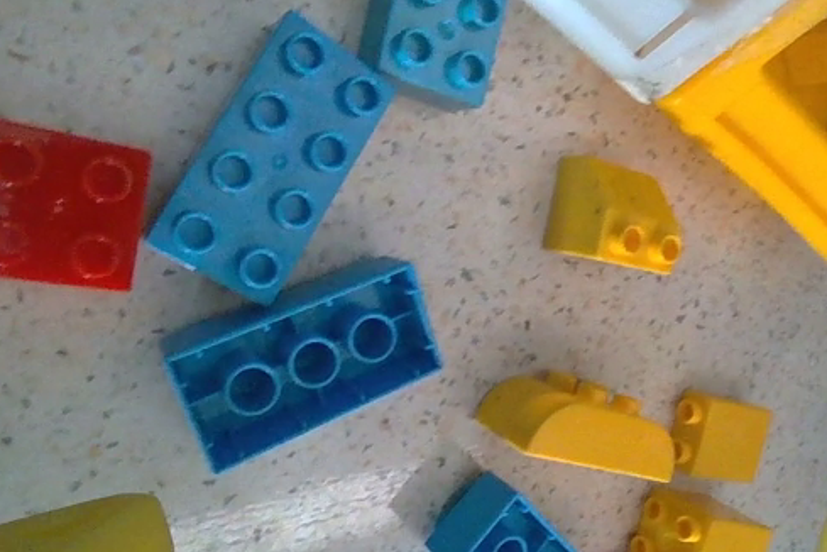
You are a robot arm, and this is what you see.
<question>Does nudging the blue brick at (242, 214) toward the left edge of the picture mean closing in on the blue lego at (499, 547) sideways?</question>
<answer>no</answer>
<question>To set a cup at the far right of the pair in the image, next to which object should it go, the yellow brick at (694, 544) or the blue lego at (499, 547)?</question>
<answer>the yellow brick</answer>
<question>If a perception system reported the blue brick at (242, 214)'s side relative to the gripper in the camera view without error, which side would it report, right or left?</question>
<answer>left</answer>
<question>Should a centred tool travel towards or away from the left side of the frame to grab the yellow brick at (694, 544)?</question>
<answer>away from</answer>
<question>When rendering a z-buffer whose values increase with distance from the camera, which has the smaller value, the yellow brick at (694, 544) or the blue brick at (242, 214)?</question>
<answer>the blue brick</answer>
<question>If a depth cutoff kept only the closer of the blue brick at (242, 214) and the yellow brick at (694, 544), would the blue brick at (242, 214) be kept?</question>
<answer>yes</answer>
